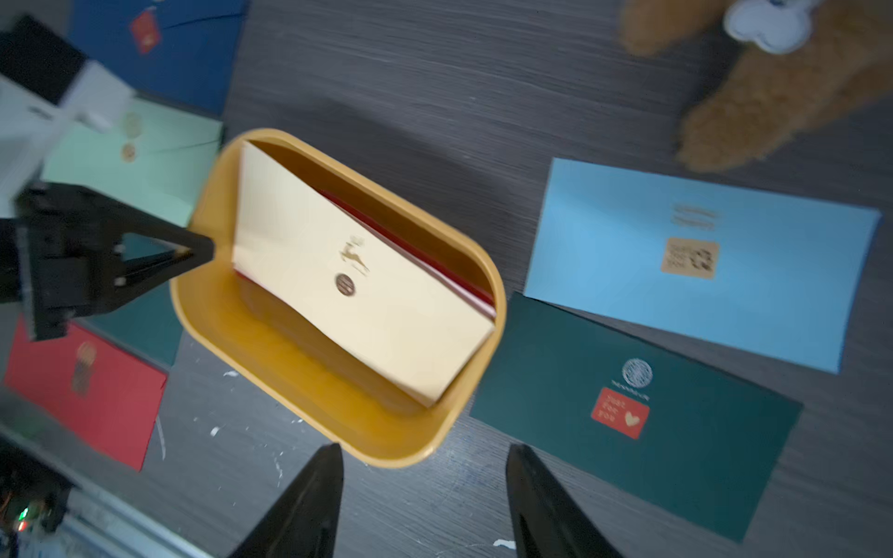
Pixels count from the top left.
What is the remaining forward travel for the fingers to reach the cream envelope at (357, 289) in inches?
6 in.

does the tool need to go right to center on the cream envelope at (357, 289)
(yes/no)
No.

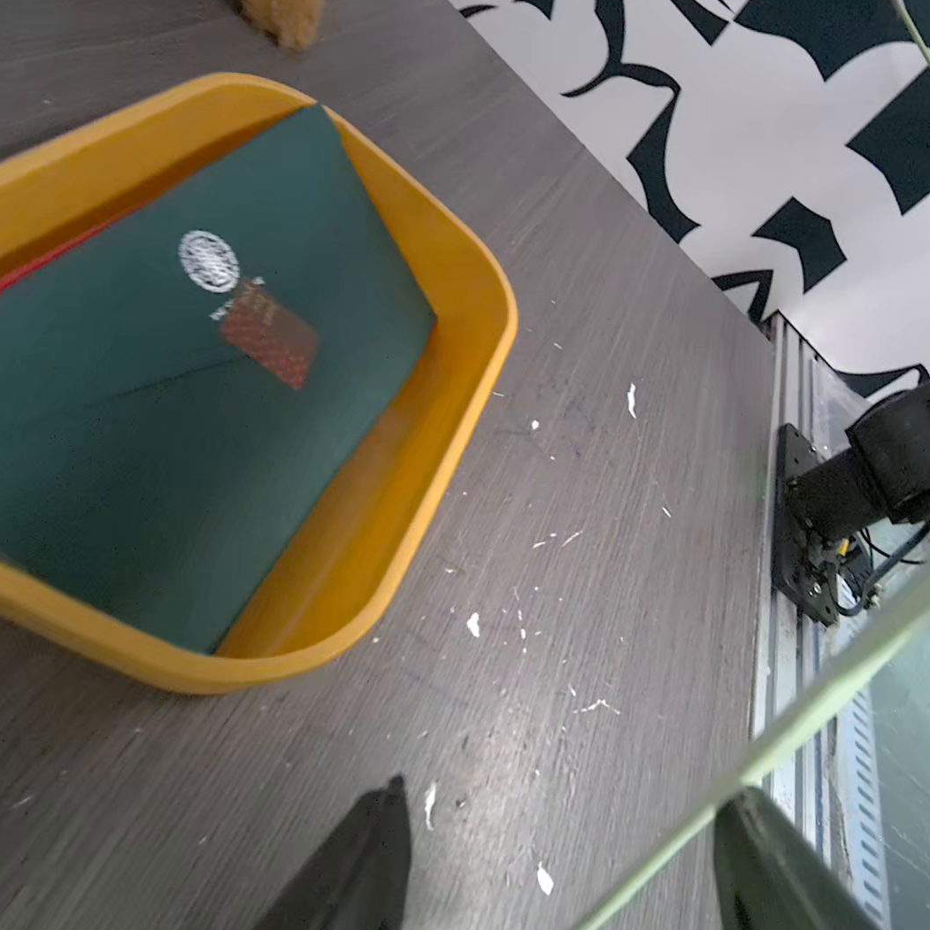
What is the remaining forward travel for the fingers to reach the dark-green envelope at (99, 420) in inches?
4 in.

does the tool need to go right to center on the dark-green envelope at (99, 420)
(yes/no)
No.

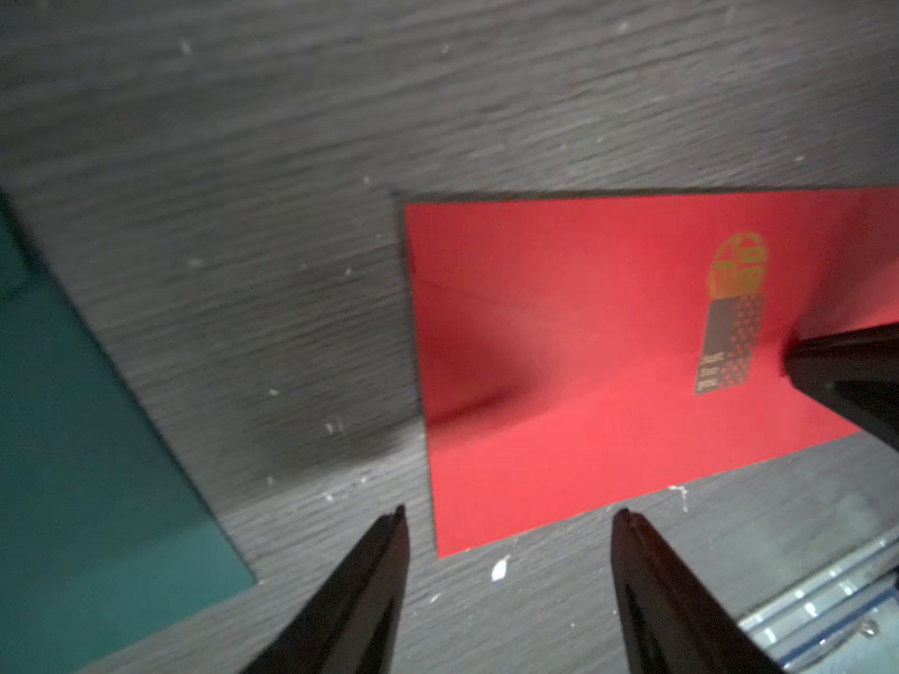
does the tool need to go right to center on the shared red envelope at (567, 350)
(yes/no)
Yes.

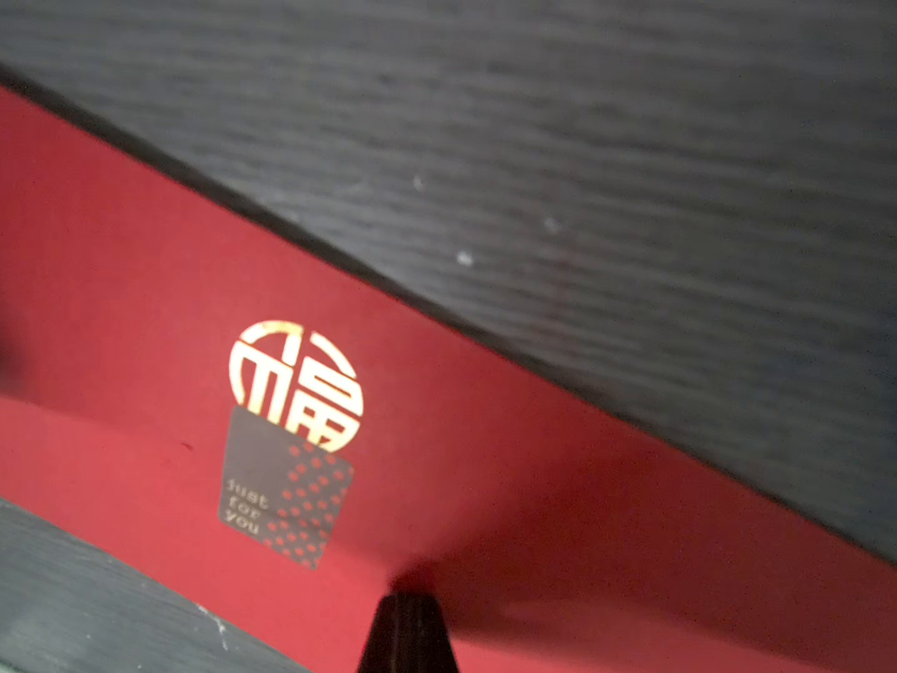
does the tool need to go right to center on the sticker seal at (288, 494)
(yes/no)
No.

